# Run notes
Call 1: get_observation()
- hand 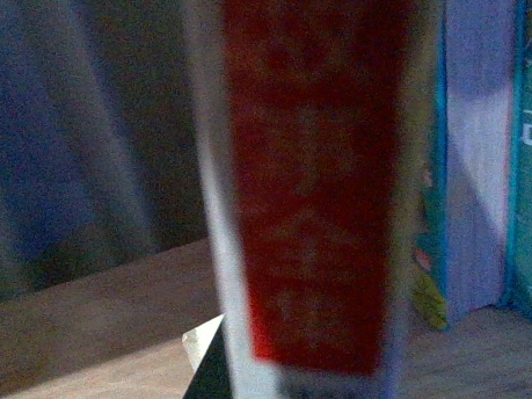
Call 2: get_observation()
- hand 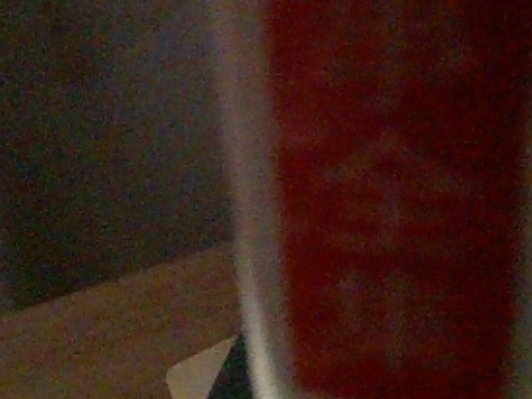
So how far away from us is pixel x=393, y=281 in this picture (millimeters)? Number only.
54
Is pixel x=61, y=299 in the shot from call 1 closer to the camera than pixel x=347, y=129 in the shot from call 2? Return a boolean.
False
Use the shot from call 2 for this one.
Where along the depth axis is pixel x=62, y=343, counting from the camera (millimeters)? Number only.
305
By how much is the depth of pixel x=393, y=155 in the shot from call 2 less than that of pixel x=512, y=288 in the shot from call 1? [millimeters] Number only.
202
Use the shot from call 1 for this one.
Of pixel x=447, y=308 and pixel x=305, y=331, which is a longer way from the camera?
pixel x=447, y=308
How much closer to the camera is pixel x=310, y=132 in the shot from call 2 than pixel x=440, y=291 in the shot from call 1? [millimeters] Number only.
191
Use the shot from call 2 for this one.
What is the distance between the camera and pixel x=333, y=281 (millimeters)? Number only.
55
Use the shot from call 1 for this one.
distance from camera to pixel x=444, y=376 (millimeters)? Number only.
228
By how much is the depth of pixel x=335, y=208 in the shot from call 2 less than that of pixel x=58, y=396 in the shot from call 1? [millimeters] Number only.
217
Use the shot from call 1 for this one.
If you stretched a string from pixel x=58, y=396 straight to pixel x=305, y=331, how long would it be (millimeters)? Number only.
271
